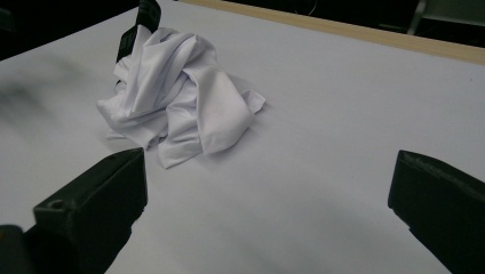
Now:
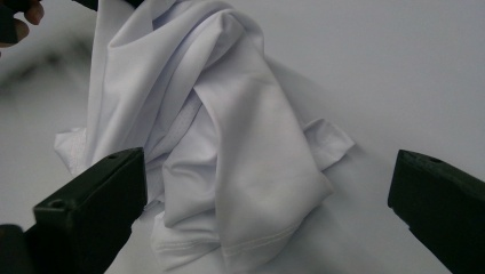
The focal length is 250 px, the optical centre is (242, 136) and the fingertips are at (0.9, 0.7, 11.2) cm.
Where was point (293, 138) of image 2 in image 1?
[233, 93]
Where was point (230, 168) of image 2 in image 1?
[203, 104]
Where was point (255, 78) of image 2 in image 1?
[213, 67]
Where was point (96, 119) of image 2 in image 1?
[134, 80]
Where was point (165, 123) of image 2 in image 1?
[166, 89]
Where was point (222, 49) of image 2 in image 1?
[196, 52]
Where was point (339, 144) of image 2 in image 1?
[259, 102]
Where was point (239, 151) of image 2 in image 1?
[207, 97]
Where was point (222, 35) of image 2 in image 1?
[196, 44]
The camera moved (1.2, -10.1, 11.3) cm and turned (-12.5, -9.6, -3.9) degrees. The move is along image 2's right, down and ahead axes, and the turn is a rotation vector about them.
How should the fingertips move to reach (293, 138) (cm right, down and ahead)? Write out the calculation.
Match in image 1: (233, 93)
Lens distortion: small
Without the rotation = (233, 93) rotated by (12.5, 9.6, 3.9) degrees = (281, 34)
Disparity in y = 34 − 138 = -104 px
Pixels from centre = 34 − 136 = -102 px
Depth = (focal length × move down − pixels from centre × move ahead) ÷ disparity = (250 × (-10.1) − (-102) × 11.3) ÷ (-104) = (-2525 − (-1152.6)) ÷ (-104) = -1372.4 ÷ (-104) = 13.2 cm
Right of the camera = (x − centre x) × depth ÷ focal length = (293 − 242) × 13.2 ÷ 250 = 2.7 cm
Down from the camera = (y − centre y) × depth ÷ focal length = (138 − 136) × 13.2 ÷ 250 = 0.1 cm
Offset = (right, down, depth) − fingertips = (2.7, 0.1, 13.2) − (0.9, 0.7, 11.2) = (1.8, -0.6, 2.0) cm
Would the fingertips close on that exact spot? no
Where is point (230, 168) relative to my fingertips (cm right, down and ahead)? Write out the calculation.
Match in image 1: (203, 104)
Lens distortion: small
Without the rotation = (203, 104) rotated by (12.5, 9.6, 3.9) degrees = (249, 45)
Disparity in y = 45 − 168 = -123 px
Pixels from centre = 45 − 136 = -91 px
Depth = (focal length × move down − pixels from centre × move ahead) ÷ disparity = (250 × (-10.1) − (-91) × 11.3) ÷ (-123) = (-2525 − (-1028.3)) ÷ (-123) = -1496.7 ÷ (-123) = 12.2 cm
Right of the camera = (x − centre x) × depth ÷ focal length = (230 − 242) × 12.2 ÷ 250 = -0.6 cm
Down from the camera = (y − centre y) × depth ÷ focal length = (168 − 136) × 12.2 ÷ 250 = 1.6 cm
Offset = (right, down, depth) − fingertips = (-0.6, 1.6, 12.2) − (0.9, 0.7, 11.2) = (-1.5, 0.9, 1.0) cm
Would the fingertips close on that exact spot? maybe
